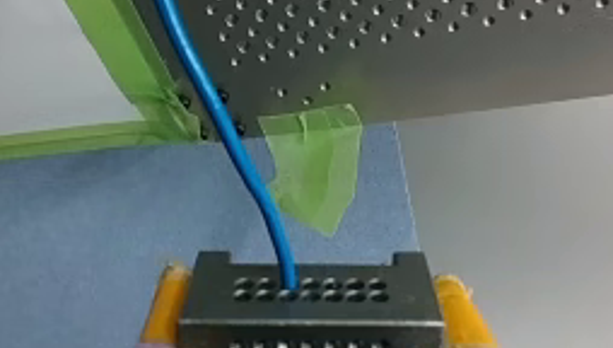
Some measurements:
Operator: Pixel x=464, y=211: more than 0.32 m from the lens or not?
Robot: yes
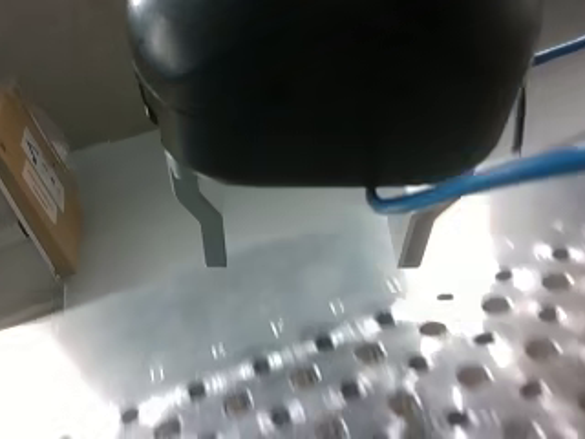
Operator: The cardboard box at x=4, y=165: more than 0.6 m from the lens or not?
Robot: yes
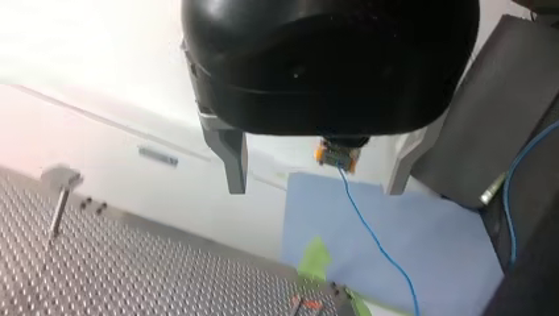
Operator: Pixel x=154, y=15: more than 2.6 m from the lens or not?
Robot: no
